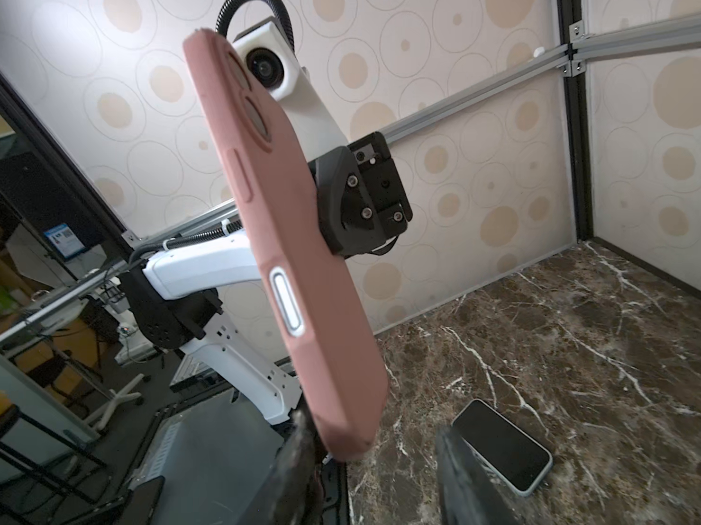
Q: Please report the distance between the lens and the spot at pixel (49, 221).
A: About 78.2 cm.
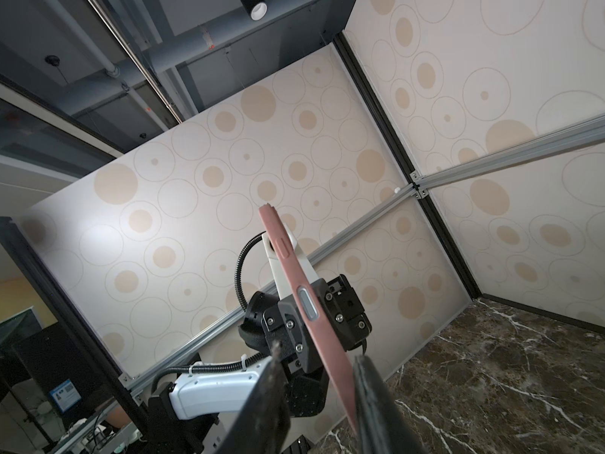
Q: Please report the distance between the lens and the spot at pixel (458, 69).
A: About 53.8 cm.
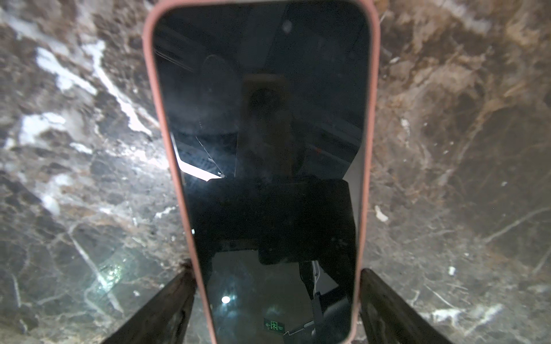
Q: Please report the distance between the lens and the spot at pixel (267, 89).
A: About 7.4 cm.
